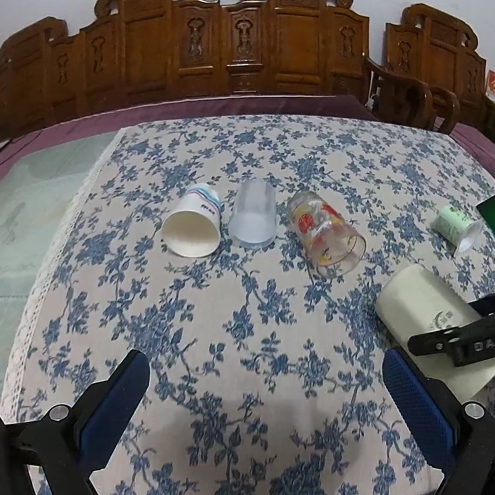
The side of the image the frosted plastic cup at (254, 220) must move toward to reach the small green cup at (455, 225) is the right.
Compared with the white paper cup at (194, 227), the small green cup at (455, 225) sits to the right in the photo.
